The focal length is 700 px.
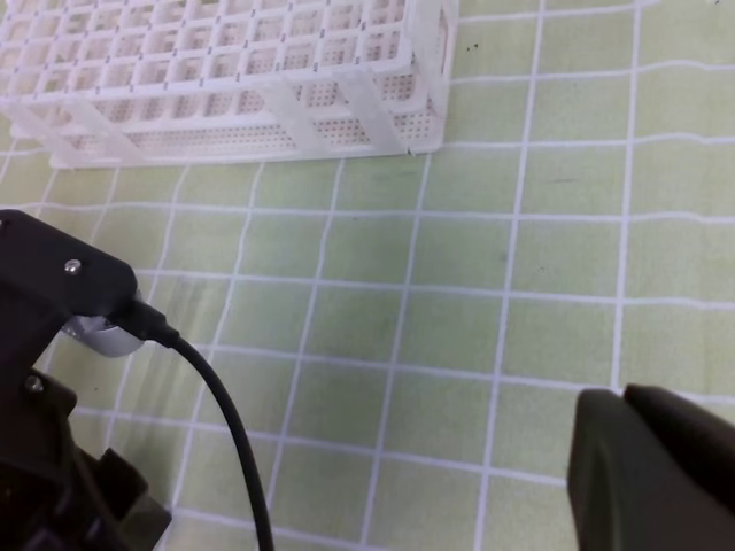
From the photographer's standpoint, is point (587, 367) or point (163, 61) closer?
point (587, 367)

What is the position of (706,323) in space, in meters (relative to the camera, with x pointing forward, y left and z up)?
(0.284, -0.142, -0.011)

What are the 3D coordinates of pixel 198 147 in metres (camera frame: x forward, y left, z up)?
(0.391, 0.088, 0.083)

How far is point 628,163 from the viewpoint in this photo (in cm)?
31.9

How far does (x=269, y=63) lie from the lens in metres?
0.325

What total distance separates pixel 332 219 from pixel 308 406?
98 mm

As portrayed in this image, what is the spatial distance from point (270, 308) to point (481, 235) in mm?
111

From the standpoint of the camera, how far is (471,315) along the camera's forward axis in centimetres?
31.8

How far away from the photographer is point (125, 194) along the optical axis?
1.348ft

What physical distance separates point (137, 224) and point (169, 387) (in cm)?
10.3

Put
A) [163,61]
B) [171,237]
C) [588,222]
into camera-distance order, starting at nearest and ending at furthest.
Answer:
[588,222] < [163,61] < [171,237]

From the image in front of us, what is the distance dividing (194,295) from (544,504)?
20.2cm

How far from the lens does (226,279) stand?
0.367 metres

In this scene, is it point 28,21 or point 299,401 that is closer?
point 299,401

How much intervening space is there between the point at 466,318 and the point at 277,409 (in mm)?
99

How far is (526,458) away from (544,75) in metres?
0.189

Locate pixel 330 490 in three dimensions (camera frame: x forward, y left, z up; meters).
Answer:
(0.309, 0.011, -0.086)

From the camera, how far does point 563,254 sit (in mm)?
314

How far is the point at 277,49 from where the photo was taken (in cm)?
32.6

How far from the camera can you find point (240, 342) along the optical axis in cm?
35.1

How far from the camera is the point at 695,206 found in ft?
0.994

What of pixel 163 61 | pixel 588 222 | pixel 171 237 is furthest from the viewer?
pixel 171 237

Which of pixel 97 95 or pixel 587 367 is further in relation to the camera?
pixel 97 95
